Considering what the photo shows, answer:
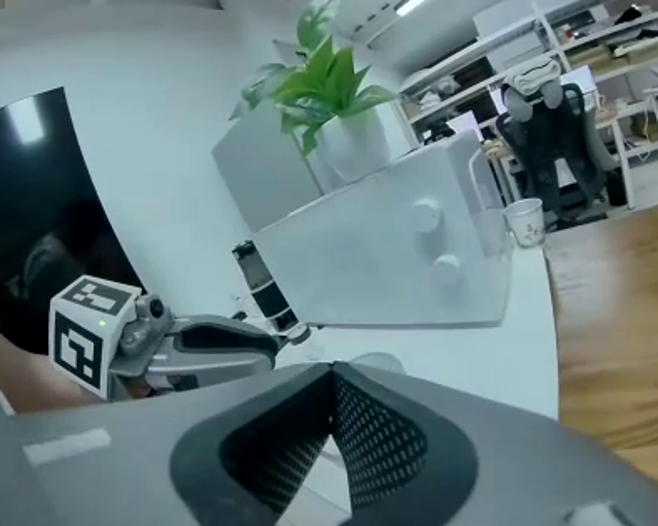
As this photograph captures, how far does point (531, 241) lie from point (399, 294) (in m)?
0.281

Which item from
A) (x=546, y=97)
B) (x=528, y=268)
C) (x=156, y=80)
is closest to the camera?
(x=528, y=268)

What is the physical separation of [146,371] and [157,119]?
4.393 feet

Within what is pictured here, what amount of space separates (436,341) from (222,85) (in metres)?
1.673

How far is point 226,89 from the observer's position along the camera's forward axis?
4.117ft

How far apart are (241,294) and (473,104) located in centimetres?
339.2

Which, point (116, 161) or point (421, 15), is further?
point (421, 15)

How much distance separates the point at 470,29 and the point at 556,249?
425.8 centimetres

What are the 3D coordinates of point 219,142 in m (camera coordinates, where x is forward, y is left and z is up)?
(1.080, 0.529, 0.569)

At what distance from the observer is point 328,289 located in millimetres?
483

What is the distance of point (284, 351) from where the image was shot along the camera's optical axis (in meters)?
0.552

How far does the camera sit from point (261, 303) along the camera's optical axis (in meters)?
0.643

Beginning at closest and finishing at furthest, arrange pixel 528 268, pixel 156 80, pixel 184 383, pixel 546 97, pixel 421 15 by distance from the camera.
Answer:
pixel 184 383, pixel 528 268, pixel 546 97, pixel 156 80, pixel 421 15

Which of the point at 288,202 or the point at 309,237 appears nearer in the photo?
the point at 309,237

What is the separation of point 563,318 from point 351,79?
442 mm

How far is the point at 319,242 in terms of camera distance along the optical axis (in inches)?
17.05

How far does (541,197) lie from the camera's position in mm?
1210

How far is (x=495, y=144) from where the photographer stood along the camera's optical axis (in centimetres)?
200.6

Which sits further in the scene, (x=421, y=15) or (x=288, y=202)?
(x=421, y=15)

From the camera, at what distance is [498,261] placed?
12.54 inches

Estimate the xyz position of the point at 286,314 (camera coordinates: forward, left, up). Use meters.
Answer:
(0.645, 0.110, -0.134)

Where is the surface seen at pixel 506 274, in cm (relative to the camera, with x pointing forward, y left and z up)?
(35.3, -28.3, -2.2)

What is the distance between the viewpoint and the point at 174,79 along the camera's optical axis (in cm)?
105.6
